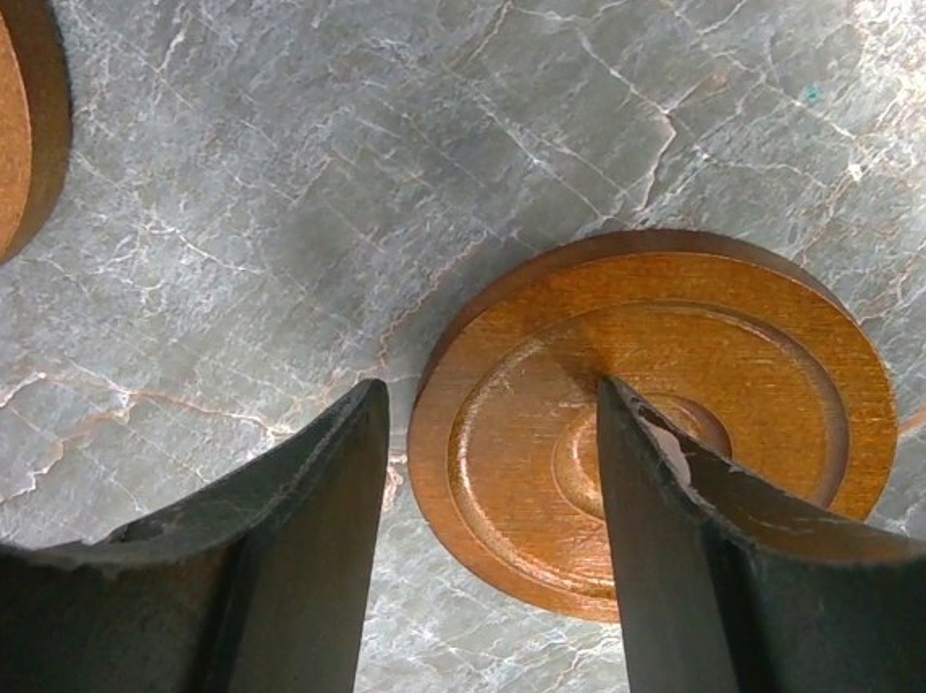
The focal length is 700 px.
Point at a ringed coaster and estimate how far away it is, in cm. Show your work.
Pixel: (681, 312)
Edge pixels: (419, 502), (853, 325)
Apparent size = sqrt((853 - 419)^2 + (502 - 325)^2) = 469 px
True size ≈ 10.3 cm
Distance = focal length * true size / apparent size = 700 * 10.3 / 469 = 15.4 cm
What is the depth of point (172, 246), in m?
0.148
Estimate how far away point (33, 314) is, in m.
0.158
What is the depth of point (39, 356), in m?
0.164
